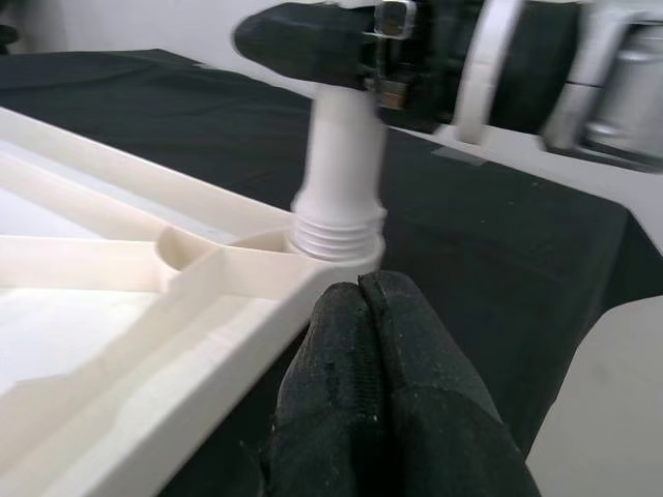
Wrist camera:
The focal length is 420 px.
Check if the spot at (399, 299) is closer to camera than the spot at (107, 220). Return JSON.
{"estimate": true}
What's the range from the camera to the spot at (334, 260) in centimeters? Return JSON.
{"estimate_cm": 23}
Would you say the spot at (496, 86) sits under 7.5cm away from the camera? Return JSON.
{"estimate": false}
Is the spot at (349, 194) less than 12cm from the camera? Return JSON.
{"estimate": false}
